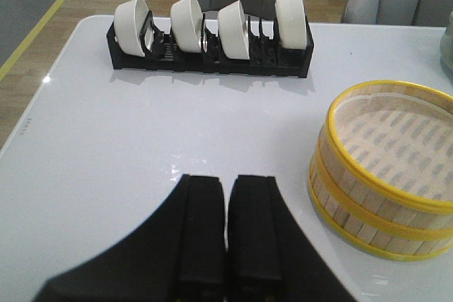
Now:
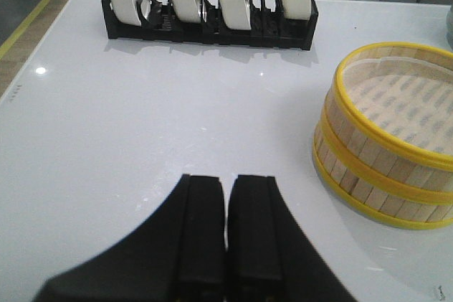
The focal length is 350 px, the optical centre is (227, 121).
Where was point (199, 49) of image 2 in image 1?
[200, 78]
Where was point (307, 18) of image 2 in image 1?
[303, 48]
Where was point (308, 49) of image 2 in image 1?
[305, 76]
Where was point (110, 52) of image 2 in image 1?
[115, 82]
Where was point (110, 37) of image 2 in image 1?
[114, 68]
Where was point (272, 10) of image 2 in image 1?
[270, 37]
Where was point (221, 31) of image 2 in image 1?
[221, 60]
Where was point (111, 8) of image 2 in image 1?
[116, 41]
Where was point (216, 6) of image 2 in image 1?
[216, 35]
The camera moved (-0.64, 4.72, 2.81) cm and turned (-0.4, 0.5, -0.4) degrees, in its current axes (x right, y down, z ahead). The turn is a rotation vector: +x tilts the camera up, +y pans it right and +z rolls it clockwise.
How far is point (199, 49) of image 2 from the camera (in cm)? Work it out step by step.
Match in image 1: (200, 78)
Lens distortion: small
Without the rotation = (200, 78) rotated by (0.4, -0.5, 0.4) degrees = (197, 75)
Shift in y = 75 − 49 = 26 px
Pixels from centre = 75 − 121 = -46 px
Depth = (focal length × move down − pixels from centre × move ahead) / shift = (350 × 4.72 − (-46) × 2.81) / 26 = (1652 − (-129.26)) / 26 = 1781.26 / 26 = 68.5 cm
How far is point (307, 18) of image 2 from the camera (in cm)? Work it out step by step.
Match in image 1: (303, 48)
Lens distortion: small
Without the rotation = (303, 48) rotated by (0.4, -0.5, 0.4) degrees = (300, 46)
Shift in y = 46 − 18 = 28 px
Pixels from centre = 46 − 121 = -75 px
Depth = (focal length × move down − pixels from centre × move ahead) / shift = (350 × 4.72 − (-75) × 2.81) / 28 = (1652 − (-210.75)) / 28 = 1862.75 / 28 = 66.5 cm
